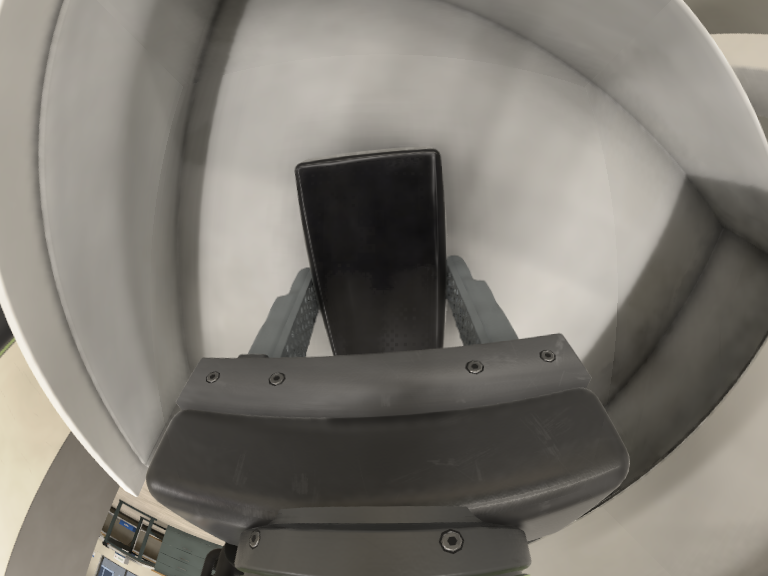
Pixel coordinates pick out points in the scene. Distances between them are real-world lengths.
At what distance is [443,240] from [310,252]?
6.2cm

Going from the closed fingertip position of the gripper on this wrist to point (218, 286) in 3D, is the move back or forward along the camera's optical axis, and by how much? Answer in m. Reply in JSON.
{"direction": "forward", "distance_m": 0.034}

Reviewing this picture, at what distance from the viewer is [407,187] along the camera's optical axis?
0.398 feet

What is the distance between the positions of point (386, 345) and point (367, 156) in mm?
100

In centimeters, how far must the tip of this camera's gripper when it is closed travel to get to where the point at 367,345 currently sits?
3.9

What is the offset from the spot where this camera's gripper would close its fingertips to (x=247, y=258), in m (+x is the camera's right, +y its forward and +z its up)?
(-0.091, 0.023, 0.014)

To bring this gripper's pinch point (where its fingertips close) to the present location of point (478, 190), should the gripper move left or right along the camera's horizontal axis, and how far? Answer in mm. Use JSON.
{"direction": "right", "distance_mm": 58}

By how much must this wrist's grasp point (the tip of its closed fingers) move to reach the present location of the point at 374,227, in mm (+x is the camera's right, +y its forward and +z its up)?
(-3, -35, 21)

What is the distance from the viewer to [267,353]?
99mm

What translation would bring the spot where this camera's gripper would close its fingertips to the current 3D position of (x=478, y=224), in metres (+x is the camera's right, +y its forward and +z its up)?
(0.060, 0.012, 0.034)

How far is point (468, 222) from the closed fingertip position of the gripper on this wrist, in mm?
65

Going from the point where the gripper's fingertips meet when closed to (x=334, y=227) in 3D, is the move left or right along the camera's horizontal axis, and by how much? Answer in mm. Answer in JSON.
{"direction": "left", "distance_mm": 20}

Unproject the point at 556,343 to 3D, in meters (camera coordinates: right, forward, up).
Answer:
(0.048, 0.072, -0.015)

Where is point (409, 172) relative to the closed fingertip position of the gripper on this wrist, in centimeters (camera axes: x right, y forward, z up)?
(1.2, -4.7, 4.2)

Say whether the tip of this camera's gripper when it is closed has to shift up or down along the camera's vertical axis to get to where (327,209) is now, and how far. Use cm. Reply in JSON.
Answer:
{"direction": "up", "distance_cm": 2.8}

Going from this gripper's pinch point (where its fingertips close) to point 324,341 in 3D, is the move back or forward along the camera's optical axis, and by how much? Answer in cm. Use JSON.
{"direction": "forward", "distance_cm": 5.8}

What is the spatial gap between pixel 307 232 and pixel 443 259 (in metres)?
0.064

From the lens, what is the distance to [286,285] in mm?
197

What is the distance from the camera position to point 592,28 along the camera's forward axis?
0.072m

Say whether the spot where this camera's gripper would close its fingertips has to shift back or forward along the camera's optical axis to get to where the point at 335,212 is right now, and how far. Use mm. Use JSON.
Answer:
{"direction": "back", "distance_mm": 38}
